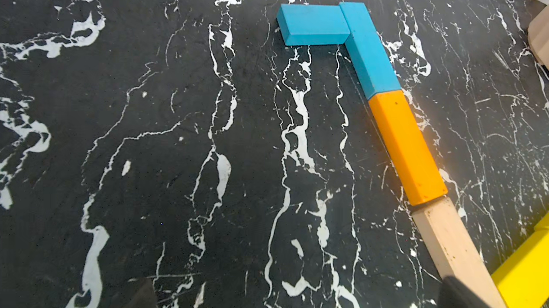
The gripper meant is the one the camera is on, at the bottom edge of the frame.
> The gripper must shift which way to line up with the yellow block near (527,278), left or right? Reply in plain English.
The lateral correction needed for the yellow block near (527,278) is to the right.
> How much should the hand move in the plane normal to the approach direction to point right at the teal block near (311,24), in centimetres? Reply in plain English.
The sideways and vertical offset from the gripper's axis to the teal block near (311,24) is 1.0 centimetres to the right and 5.1 centimetres up.
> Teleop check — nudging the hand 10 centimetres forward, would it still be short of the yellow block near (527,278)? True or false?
False.
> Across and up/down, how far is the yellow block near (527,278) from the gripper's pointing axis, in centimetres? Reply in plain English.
To center the yellow block near (527,278) on the tool axis, the gripper moves 16.8 centimetres to the right and 10.1 centimetres down.
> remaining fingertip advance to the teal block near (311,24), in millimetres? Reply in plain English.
The forward offset of the teal block near (311,24) from the gripper's fingertips along the gripper's axis is 189 millimetres.
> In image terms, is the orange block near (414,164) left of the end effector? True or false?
False.
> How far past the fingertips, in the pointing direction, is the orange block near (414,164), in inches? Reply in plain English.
The fingertips would come level with the orange block near (414,164) after a forward move of 4.8 inches.
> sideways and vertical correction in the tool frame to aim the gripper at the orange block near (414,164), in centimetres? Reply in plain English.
To line the gripper up with the orange block near (414,164) in its own frame, it should move 8.8 centimetres to the right and 3.5 centimetres down.
